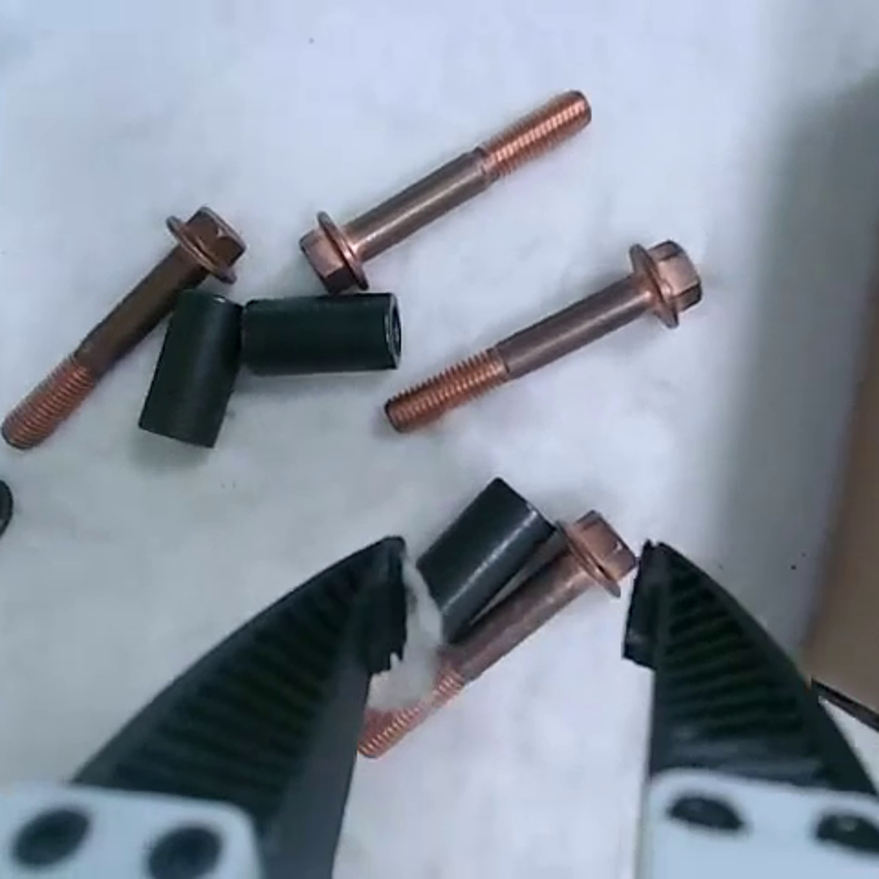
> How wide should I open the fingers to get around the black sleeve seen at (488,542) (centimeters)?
1.7
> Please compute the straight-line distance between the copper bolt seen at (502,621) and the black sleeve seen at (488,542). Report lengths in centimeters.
1.8
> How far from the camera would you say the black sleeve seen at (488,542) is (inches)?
6.7
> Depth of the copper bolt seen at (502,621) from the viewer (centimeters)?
17.4
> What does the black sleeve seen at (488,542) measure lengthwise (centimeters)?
2.8
